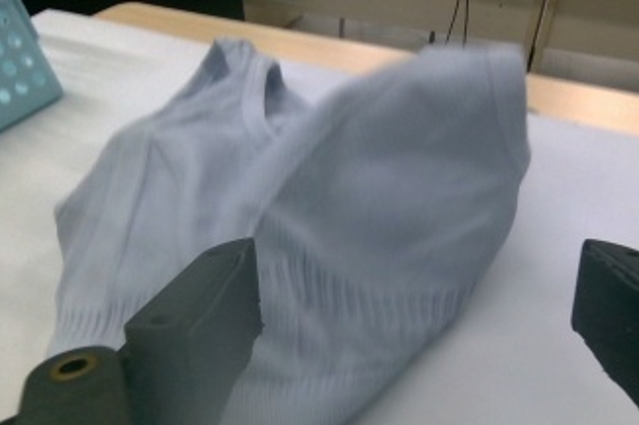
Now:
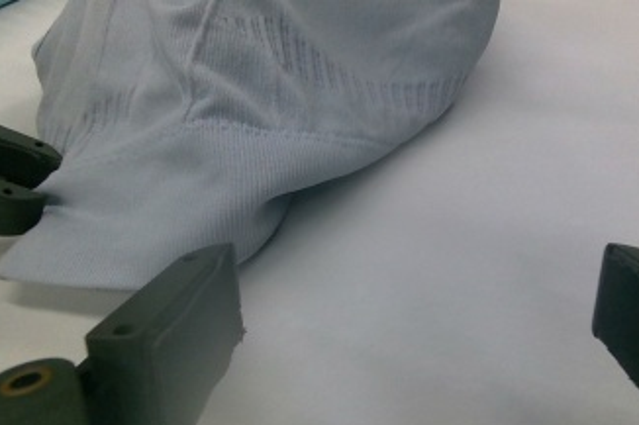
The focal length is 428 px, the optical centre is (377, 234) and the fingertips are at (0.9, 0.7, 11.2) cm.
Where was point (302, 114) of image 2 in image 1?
[322, 355]
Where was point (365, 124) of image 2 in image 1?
[382, 350]
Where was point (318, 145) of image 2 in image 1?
[337, 390]
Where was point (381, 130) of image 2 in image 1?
[397, 352]
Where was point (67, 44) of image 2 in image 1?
[91, 215]
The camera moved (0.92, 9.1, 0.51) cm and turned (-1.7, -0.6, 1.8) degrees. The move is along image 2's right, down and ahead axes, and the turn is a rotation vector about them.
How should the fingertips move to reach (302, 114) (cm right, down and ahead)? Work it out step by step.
Same point in image 1: (322, 355)
Lens distortion: small
Without the rotation = (322, 355) rotated by (1.7, 0.6, -1.8) degrees = (331, 343)
Parallax in y = 343 − 114 = 229 px
Pixels from centre = 343 − 234 = 109 px
Depth = (focal length × move down − pixels from centre × move ahead) / parallax = (428 × 9.1 − 109 × 0.51) / 229 = (3894.8 − 55.59) / 229 = 3839.21 / 229 = 16.8 cm
Right of the camera = (x − centre x) × depth / focal length = (302 − 377) × 16.8 / 428 = -2.9 cm
Down from the camera = (y − centre y) × depth / focal length = (114 − 234) × 16.8 / 428 = -4.7 cm
From the fingertips = (right, down, depth) − fingertips = (-2.9, -4.7, 16.8) − (0.9, 0.7, 11.2) = (-3.8, -5.4, 5.6) cm
Between the fingers? no
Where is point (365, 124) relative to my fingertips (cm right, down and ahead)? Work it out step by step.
Same point in image 1: (382, 350)
Lens distortion: small
Without the rotation = (382, 350) rotated by (1.7, 0.6, -1.8) degrees = (390, 336)
Parallax in y = 336 − 124 = 212 px
Pixels from centre = 336 − 234 = 102 px
Depth = (focal length × move down − pixels from centre × move ahead) / parallax = (428 × 9.1 − 102 × 0.51) / 212 = (3894.8 − 52.02) / 212 = 3842.78 / 212 = 18.1 cm
Right of the camera = (x − centre x) × depth / focal length = (365 − 377) × 18.1 / 428 = -0.5 cm
Down from the camera = (y − centre y) × depth / focal length = (124 − 234) × 18.1 / 428 = -4.7 cm
From the fingertips = (right, down, depth) − fingertips = (-0.5, -4.7, 18.1) − (0.9, 0.7, 11.2) = (-1.4, -5.4, 6.9) cm
Between the fingers? no
